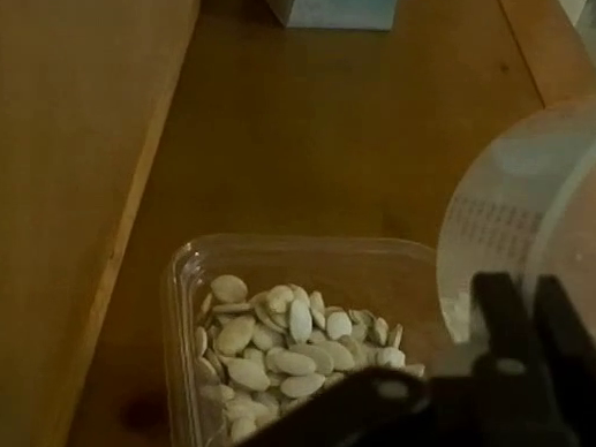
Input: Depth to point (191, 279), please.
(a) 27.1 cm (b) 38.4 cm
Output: b
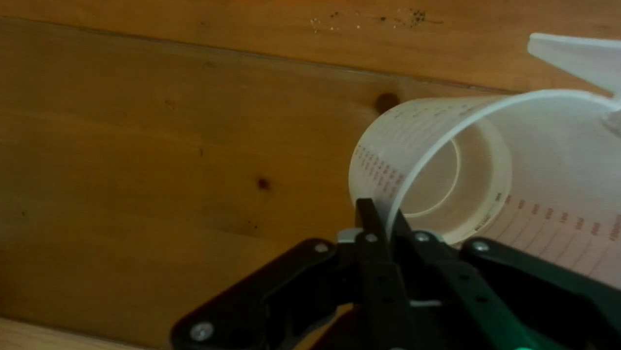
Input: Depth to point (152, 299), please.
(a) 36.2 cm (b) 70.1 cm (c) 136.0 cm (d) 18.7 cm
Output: a
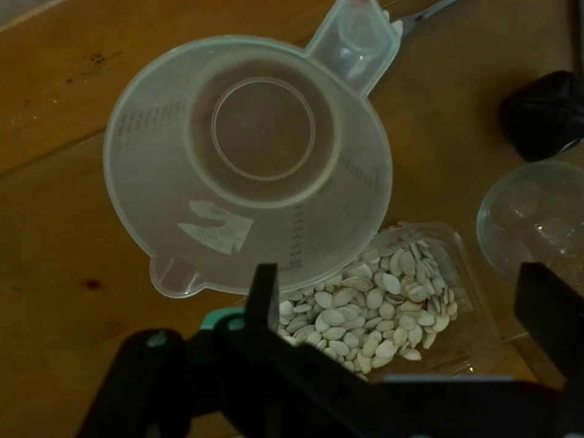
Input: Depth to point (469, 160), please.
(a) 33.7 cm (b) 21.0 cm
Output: a
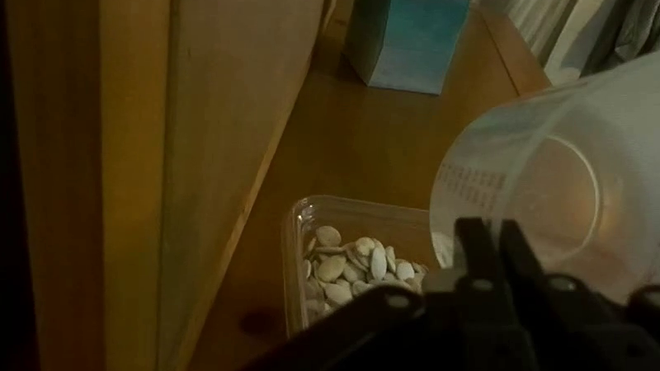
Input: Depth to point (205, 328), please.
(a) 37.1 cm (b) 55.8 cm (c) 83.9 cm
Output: a
